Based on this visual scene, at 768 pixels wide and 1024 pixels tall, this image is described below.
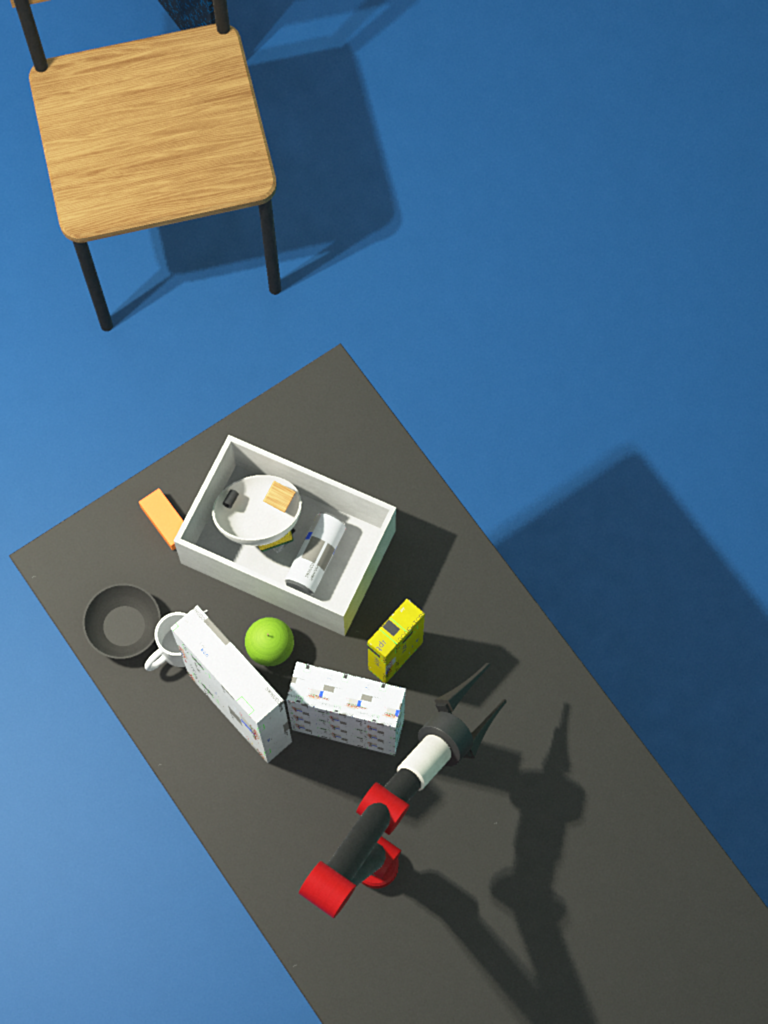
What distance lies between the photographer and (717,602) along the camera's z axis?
4049 mm

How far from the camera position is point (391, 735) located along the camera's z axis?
2.96m

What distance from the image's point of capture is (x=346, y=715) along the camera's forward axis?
2913 mm

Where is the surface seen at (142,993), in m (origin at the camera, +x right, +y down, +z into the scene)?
(-0.474, 0.945, 3.787)

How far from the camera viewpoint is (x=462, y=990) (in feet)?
9.78

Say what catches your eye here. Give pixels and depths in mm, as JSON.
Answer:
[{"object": "bowl", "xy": [121, 621], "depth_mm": 3168}]

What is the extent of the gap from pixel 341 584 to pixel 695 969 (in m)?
0.83

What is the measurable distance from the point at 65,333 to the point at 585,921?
190.1 centimetres

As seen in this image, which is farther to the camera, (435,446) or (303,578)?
(435,446)

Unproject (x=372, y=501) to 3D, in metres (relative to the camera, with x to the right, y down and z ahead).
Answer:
(-0.019, -0.017, 3.114)

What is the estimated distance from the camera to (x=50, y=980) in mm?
3795

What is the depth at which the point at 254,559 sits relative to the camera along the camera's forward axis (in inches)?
126.14

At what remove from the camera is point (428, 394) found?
13.782 feet

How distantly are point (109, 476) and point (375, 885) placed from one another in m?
1.43

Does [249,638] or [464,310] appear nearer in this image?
[249,638]

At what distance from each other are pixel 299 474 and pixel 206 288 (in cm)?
124.0

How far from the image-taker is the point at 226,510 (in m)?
3.17

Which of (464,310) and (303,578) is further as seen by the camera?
(464,310)
